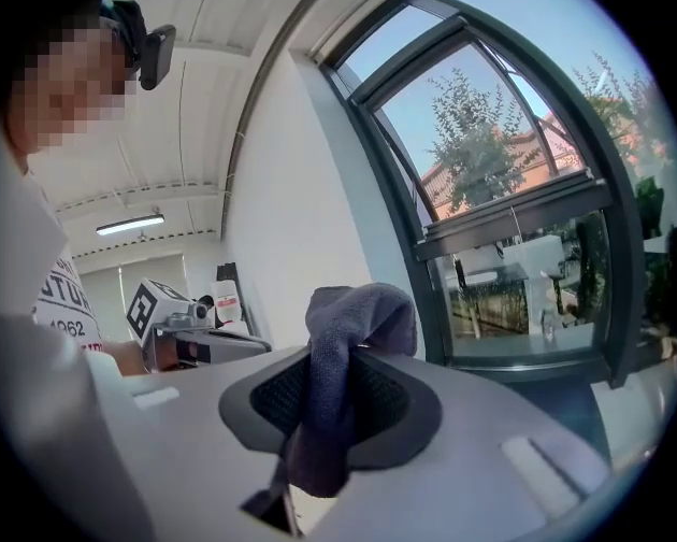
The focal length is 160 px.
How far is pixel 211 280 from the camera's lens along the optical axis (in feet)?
10.732

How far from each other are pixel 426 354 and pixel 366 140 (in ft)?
3.169

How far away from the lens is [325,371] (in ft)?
0.299

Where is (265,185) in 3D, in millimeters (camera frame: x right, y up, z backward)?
(-499, 589, -980)

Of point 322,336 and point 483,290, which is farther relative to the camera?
point 483,290

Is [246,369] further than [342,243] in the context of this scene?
No

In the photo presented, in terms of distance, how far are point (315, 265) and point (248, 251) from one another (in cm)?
131.6

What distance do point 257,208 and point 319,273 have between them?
0.936 m

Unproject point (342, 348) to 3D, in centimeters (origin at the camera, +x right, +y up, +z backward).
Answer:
(0.2, -4.7, -9.2)

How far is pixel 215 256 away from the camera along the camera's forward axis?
3.407m

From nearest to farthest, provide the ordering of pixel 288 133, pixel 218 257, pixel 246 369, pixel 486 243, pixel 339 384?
pixel 246 369 < pixel 339 384 < pixel 486 243 < pixel 288 133 < pixel 218 257

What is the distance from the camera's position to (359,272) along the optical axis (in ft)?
1.621

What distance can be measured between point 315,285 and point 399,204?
19.54 inches

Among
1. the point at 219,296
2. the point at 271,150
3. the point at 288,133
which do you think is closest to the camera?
the point at 288,133

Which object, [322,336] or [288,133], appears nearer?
[322,336]

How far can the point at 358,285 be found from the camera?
1.670 feet

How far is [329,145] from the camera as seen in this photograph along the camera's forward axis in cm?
48.1

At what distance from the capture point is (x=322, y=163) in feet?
1.702

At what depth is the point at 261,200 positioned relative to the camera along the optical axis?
42.70 inches

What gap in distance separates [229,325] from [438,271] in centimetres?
187.1

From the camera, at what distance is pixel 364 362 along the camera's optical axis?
87 mm

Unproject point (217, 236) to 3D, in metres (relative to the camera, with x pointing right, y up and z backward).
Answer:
(-3.093, 0.883, -3.518)

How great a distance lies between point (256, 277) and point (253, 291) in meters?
0.369
